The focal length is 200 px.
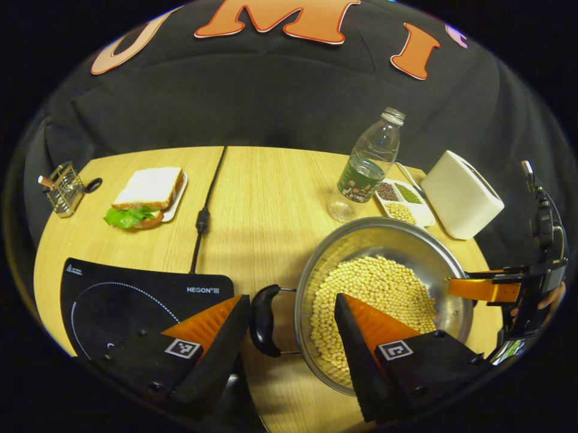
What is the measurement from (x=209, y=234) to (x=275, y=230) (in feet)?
0.33

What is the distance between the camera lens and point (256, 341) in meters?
0.13

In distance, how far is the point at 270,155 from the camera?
0.46m

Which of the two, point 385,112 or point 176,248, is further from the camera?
point 176,248

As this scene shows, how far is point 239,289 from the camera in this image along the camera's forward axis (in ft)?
0.71

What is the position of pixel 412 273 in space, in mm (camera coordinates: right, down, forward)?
(191, 100, 241)

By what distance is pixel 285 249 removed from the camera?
0.27m

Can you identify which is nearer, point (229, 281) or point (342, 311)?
point (342, 311)

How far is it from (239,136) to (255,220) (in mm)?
308

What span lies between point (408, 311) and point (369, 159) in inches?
9.83

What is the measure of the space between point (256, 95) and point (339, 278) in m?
0.46

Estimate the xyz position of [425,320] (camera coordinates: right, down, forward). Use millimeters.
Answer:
(198, 172, 186)

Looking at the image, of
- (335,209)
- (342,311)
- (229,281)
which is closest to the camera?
(342,311)

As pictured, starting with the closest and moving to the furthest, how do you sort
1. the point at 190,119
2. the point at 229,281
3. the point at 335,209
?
the point at 229,281 → the point at 335,209 → the point at 190,119

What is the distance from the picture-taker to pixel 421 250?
0.23 meters

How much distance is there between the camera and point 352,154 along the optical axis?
257 mm

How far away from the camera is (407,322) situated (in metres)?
0.19

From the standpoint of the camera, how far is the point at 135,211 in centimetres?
21.8

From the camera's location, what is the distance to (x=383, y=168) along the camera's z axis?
9.37 inches

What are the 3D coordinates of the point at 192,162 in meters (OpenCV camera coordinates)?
(-0.225, -0.145, 0.392)

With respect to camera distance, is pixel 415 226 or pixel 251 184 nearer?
pixel 415 226

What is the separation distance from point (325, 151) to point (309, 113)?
149 mm

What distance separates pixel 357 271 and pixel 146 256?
0.30m
